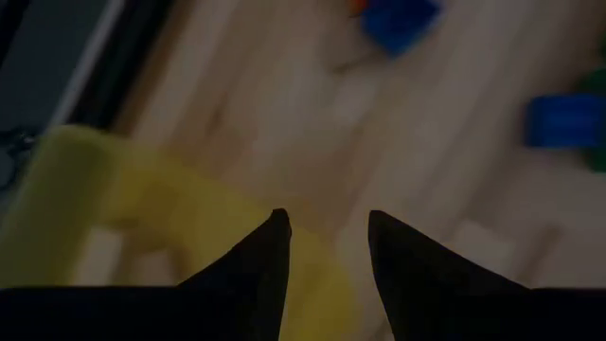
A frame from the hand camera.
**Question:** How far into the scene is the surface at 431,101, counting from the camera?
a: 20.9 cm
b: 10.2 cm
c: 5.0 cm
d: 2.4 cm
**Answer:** a

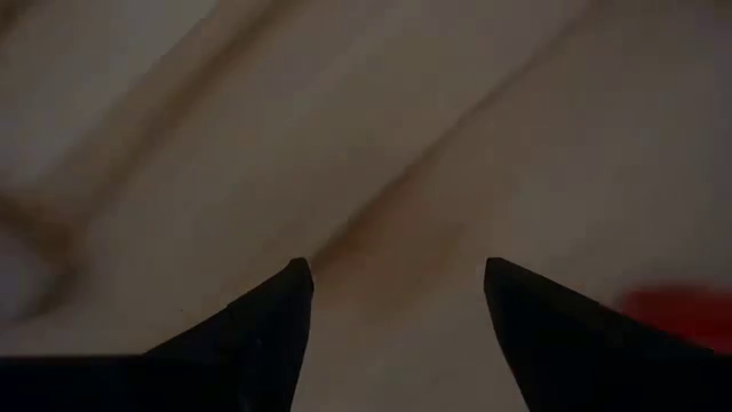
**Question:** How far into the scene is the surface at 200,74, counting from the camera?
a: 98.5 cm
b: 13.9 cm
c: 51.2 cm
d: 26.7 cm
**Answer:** b

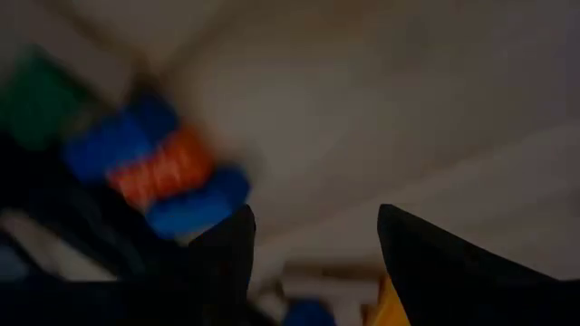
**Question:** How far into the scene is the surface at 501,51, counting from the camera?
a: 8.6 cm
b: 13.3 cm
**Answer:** b

